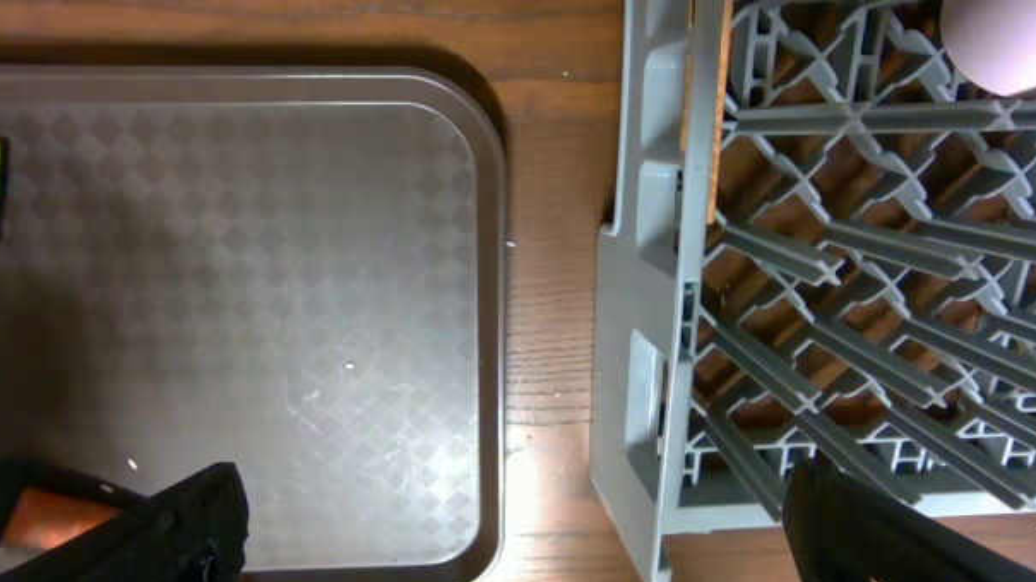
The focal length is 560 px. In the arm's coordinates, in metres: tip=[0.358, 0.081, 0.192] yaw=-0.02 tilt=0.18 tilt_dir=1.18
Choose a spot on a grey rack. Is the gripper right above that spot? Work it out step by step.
Grey rack: pixel (958, 459)
Going straight down, the gripper lands at: (479, 270)
Error right in the picture ≈ 0.238 m
Error up in the picture ≈ -0.087 m
Picture right, in the arm's axes = (cos(yaw), sin(yaw)) = (cos(-0.02), sin(-0.02)) = (1.000, -0.020)
Picture up, in the arm's axes = (-sin(yaw), cos(yaw)) = (0.020, 1.000)
Move = error right · picture right + error up · picture up = 0.238 · (1.000, -0.020) + (-0.087) · (0.020, 1.000) = (0.236, -0.092) m
Target = tip + move = (0.358, 0.081) + (0.236, -0.092) = (0.594, -0.011) m
Length of the move = √(0.236² + (-0.092)²) = 0.253 m
Lined up (within 0.02 m)? 0.253 ≥ 0.02, so no
